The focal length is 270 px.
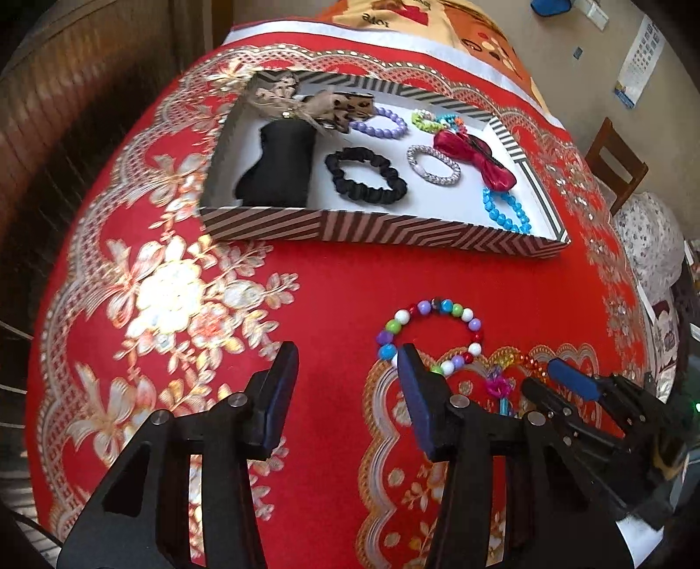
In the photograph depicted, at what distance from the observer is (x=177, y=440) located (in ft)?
0.203

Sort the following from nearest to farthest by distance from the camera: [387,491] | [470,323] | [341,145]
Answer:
1. [387,491]
2. [470,323]
3. [341,145]

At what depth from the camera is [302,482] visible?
0.126 m

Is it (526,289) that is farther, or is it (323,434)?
(526,289)

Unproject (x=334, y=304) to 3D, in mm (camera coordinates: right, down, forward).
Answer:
(-7, 11, 172)

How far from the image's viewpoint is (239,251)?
175 mm

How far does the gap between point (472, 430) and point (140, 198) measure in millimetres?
274

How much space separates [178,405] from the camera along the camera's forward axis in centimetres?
12.9

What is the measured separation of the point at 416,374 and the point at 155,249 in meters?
0.192

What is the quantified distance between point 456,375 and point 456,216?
138 mm

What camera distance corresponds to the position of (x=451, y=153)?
0.846 feet

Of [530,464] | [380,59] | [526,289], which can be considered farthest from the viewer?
[380,59]

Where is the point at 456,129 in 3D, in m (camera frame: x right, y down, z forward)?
(0.144, -0.206, 0.291)

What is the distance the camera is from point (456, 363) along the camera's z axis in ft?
0.535

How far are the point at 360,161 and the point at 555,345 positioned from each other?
25.3cm

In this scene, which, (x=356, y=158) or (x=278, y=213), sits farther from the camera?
(x=356, y=158)

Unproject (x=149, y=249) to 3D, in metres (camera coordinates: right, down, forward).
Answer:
(-0.148, -0.028, 0.162)

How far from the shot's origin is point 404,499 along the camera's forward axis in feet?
0.422

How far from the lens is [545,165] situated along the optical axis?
0.334 metres

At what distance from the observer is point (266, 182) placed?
0.163 m

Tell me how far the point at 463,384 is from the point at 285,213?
16.1 centimetres

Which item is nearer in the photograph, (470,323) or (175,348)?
(175,348)

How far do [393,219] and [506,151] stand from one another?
0.254m
